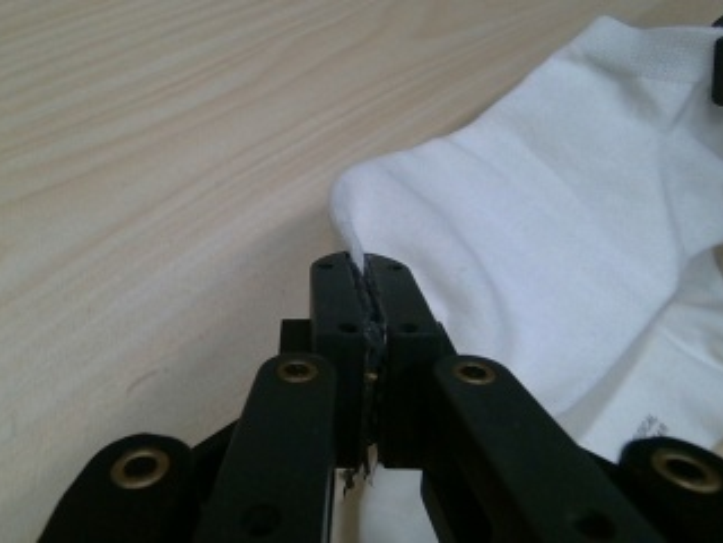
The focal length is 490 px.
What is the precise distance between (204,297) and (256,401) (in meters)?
0.089

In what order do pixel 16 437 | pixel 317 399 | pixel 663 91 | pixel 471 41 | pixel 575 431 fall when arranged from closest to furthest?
pixel 317 399 < pixel 16 437 < pixel 575 431 < pixel 663 91 < pixel 471 41

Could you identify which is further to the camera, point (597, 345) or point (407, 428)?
point (597, 345)

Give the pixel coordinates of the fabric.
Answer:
(561, 216)

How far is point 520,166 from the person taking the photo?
0.183 metres

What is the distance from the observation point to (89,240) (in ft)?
0.474

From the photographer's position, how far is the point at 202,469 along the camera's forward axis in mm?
62

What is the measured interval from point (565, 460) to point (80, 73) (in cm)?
20.1

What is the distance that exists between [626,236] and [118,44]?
20.6 cm

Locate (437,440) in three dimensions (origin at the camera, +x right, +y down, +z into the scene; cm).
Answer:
(1.1, 2.5, 7.6)

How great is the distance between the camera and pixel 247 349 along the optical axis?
5.59 inches

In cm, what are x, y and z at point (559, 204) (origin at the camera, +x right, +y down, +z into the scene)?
(6.9, -2.4, 18.0)

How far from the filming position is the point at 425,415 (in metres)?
0.079

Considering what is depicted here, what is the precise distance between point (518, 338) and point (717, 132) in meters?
0.112

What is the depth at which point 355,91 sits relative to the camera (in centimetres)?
21.1

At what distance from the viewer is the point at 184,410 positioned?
0.129m

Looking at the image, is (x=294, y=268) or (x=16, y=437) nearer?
(x=16, y=437)

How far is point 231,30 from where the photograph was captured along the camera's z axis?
0.689 ft
